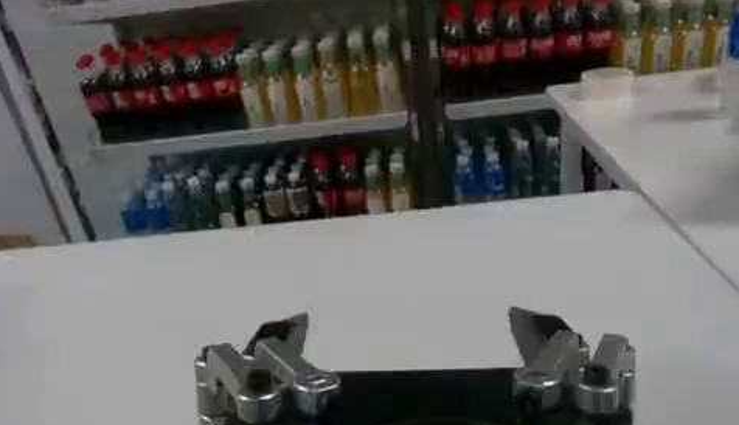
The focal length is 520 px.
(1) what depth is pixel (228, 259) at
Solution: 59.2 centimeters
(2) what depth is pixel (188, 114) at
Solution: 143.6 centimeters
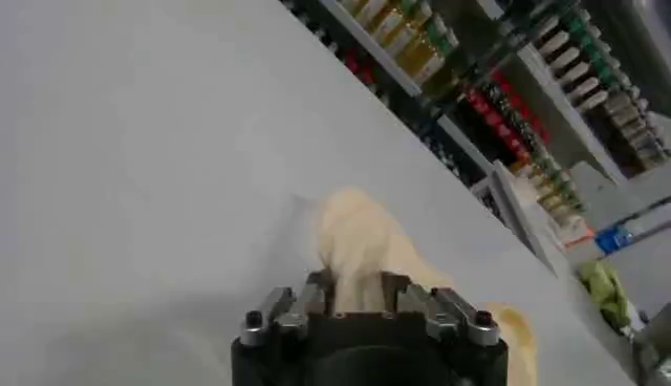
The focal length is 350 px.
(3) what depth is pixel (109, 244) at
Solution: 14.6 centimeters
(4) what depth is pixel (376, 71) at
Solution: 142.5 centimeters
